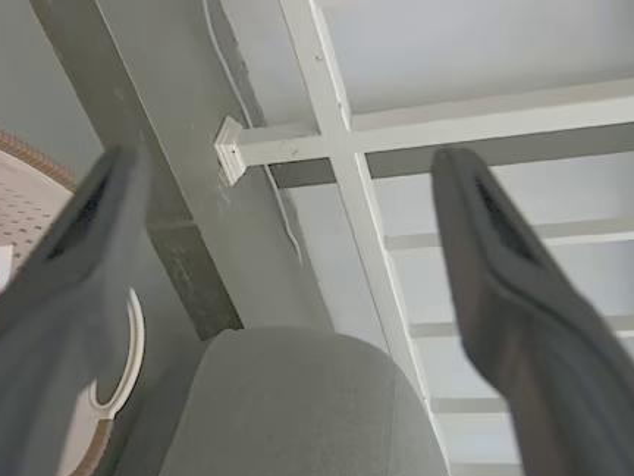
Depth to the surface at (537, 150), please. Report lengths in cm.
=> 113.0 centimeters.
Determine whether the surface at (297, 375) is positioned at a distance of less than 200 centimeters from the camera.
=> Yes.
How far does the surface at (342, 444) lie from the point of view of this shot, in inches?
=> 27.5 inches.
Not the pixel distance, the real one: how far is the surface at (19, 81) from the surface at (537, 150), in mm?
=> 777 millimeters.
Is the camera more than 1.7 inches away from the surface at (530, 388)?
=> Yes.
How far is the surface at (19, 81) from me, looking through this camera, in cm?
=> 68.5 centimeters.
